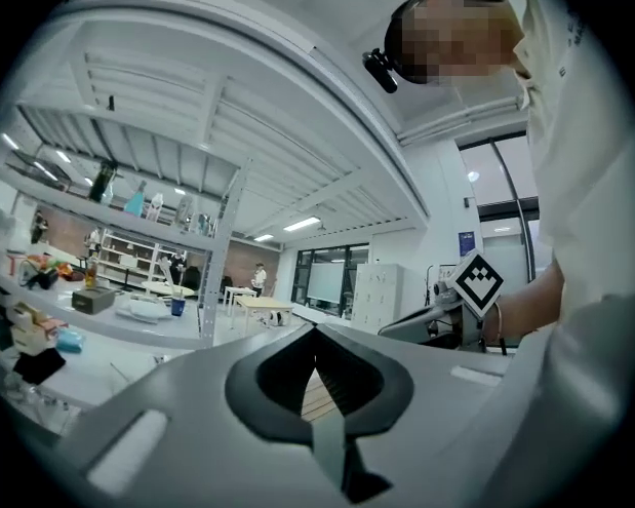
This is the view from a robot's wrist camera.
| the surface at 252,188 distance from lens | 9 feet. |
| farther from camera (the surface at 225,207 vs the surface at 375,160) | The surface at 375,160. |
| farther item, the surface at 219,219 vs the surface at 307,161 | The surface at 307,161. |
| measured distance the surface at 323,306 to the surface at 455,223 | 14 feet. |
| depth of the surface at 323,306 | 16 feet. |
